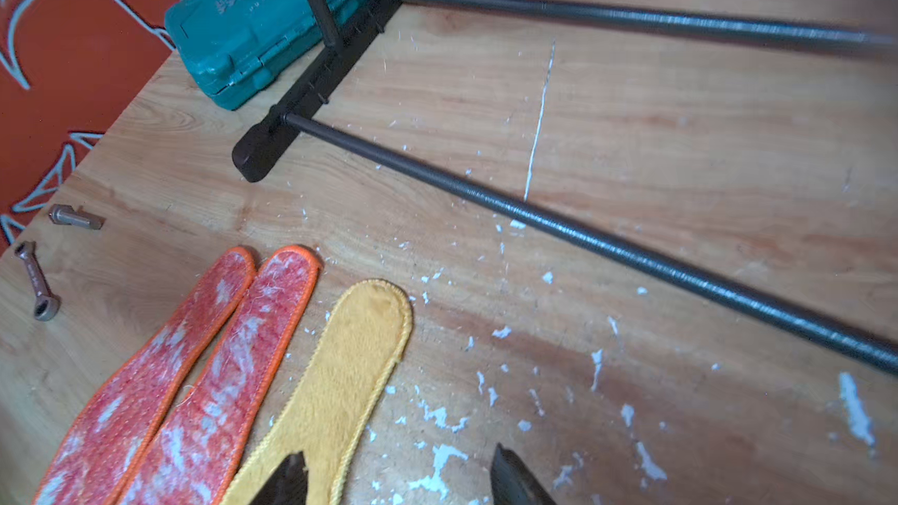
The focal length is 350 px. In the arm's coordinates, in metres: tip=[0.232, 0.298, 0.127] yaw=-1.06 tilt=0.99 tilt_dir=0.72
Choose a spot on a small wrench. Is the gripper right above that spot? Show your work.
Small wrench: pixel (47, 302)
Where the gripper would land: (462, 473)
Offset right in the image ≈ -0.402 m
Offset up in the image ≈ 0.137 m
Image right, in the arm's axes = (cos(yaw), sin(yaw)) = (cos(-1.06), sin(-1.06)) = (0.489, -0.872)
Image up, in the arm's axes = (-sin(yaw), cos(yaw)) = (0.872, 0.489)
Move = offset right × image right + offset up × image up = -0.402 × (0.489, -0.872) + 0.137 × (0.872, 0.489) = (-0.077, 0.418) m
Target = tip + move = (0.232, 0.298) + (-0.077, 0.418) = (0.155, 0.716) m
Distance to move = √((-0.077)² + 0.418²) = 0.425 m
Lined up (within 0.02 m)? 0.425 ≥ 0.02, so no
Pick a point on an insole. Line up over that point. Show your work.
Insole: pixel (103, 447)
Where the gripper would land: (462, 473)
Offset right in the image ≈ -0.259 m
Offset up in the image ≈ 0.014 m
Image right, in the arm's axes = (cos(yaw), sin(yaw)) = (cos(-1.06), sin(-1.06)) = (0.489, -0.872)
Image up, in the arm's axes = (-sin(yaw), cos(yaw)) = (0.872, 0.489)
Move = offset right × image right + offset up × image up = -0.259 × (0.489, -0.872) + 0.014 × (0.872, 0.489) = (-0.114, 0.233) m
Target = tip + move = (0.232, 0.298) + (-0.114, 0.233) = (0.118, 0.531) m
Distance to move = √((-0.114)² + 0.233²) = 0.259 m
Already lined up (within 0.02 m)? 0.259 ≥ 0.02, so no
